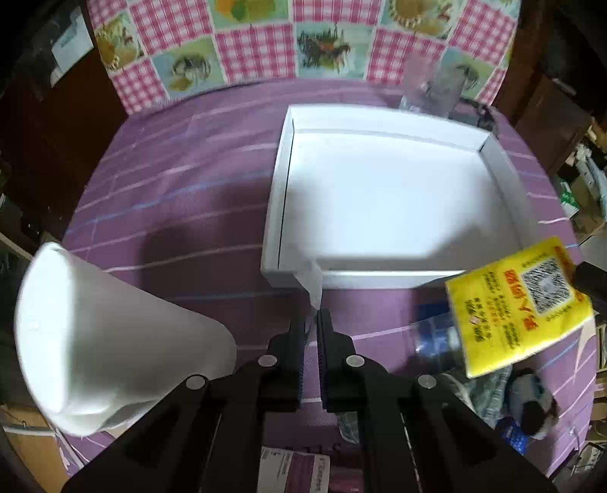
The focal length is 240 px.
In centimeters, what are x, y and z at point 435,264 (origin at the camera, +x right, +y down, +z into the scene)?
(11.4, 1.5, 17.9)

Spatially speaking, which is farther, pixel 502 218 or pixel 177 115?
pixel 177 115

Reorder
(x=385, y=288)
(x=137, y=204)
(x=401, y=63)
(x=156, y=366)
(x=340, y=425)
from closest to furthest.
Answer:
(x=156, y=366), (x=340, y=425), (x=385, y=288), (x=137, y=204), (x=401, y=63)

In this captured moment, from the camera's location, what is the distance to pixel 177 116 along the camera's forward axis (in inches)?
12.66

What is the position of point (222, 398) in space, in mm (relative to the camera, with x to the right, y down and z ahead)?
(-24, 45, 56)

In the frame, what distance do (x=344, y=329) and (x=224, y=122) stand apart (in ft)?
1.012

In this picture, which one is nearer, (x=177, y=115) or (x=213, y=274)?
(x=213, y=274)

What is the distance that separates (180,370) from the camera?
0.090m

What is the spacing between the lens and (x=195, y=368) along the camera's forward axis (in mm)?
104

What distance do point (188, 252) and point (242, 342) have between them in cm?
10.0

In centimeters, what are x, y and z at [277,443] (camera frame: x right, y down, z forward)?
(-2.1, 14.5, 12.7)

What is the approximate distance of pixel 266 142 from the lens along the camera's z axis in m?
0.261

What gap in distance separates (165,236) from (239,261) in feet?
0.311

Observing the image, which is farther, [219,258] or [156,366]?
[219,258]

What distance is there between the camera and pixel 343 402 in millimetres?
60

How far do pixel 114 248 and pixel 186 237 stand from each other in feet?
0.371

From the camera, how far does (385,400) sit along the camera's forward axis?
0.174ft

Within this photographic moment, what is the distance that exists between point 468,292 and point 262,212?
0.183 m

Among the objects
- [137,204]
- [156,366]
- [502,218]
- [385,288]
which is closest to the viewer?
[156,366]

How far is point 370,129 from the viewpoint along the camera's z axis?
0.246m

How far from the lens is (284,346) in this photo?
0.281ft

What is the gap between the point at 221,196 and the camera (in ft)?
0.750

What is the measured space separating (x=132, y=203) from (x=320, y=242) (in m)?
0.247
